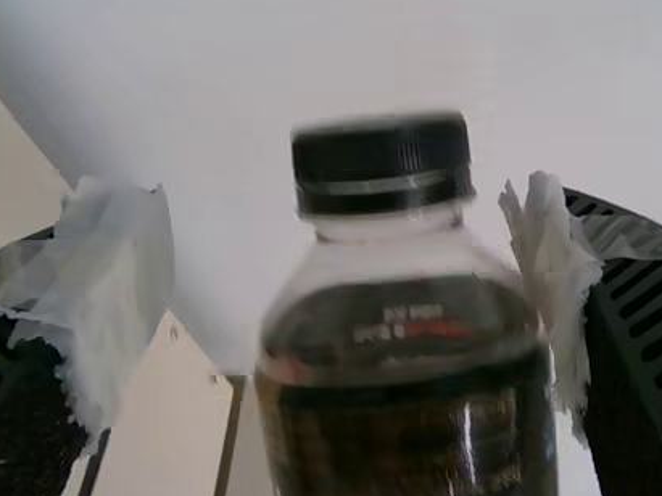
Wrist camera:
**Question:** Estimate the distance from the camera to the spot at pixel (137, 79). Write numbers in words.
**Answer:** fifty-six centimetres

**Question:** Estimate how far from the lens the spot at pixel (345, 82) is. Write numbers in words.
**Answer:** fifty-four centimetres

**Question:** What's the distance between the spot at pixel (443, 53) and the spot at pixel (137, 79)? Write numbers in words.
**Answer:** twenty-seven centimetres

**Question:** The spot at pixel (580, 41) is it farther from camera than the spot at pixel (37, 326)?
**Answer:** yes

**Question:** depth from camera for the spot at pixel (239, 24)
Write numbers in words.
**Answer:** fifty centimetres

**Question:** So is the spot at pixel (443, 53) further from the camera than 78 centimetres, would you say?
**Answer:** no

